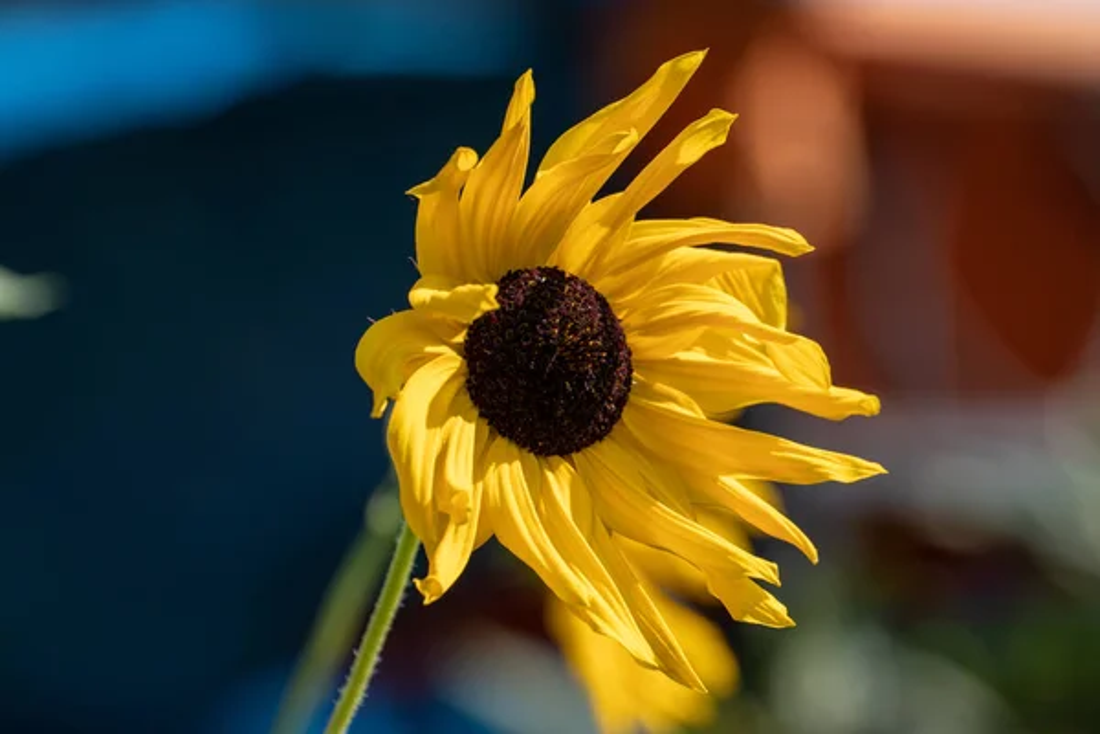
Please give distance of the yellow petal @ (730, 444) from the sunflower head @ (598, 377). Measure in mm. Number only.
23
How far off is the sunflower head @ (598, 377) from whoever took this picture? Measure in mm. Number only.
291
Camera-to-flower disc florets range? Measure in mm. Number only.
290
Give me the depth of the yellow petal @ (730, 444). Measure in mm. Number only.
282
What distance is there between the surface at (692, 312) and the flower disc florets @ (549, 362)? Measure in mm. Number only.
23
